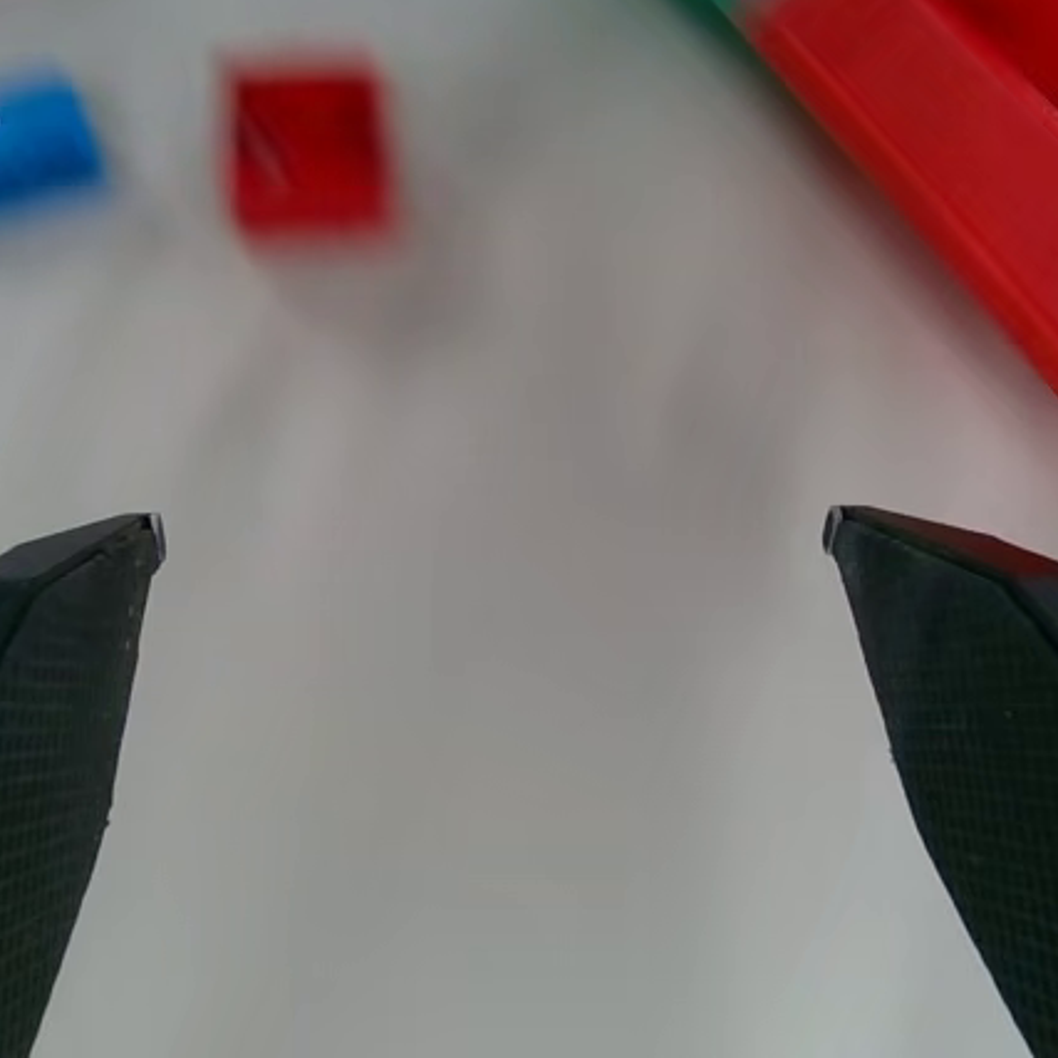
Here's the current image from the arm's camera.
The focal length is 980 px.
Camera distance of the red block near (306,154)? The camera is 7.8 inches from the red block near (306,154).
From this photo, how wide is the red block near (306,154)? Best guess: 1.3 inches.
